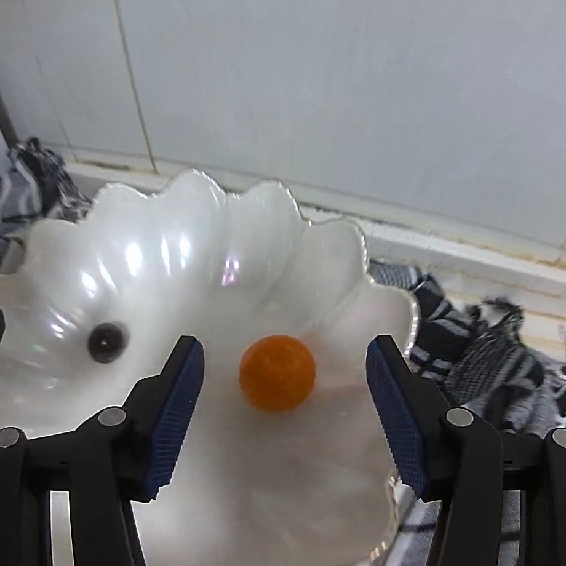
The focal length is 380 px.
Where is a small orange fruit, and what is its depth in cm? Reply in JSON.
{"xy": [277, 371], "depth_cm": 20.3}
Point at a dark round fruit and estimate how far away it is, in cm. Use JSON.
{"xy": [110, 338], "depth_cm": 22.7}
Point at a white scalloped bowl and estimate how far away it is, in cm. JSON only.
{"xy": [271, 499], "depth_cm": 17.6}
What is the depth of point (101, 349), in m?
0.22
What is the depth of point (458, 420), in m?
0.07
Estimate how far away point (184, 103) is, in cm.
25.6
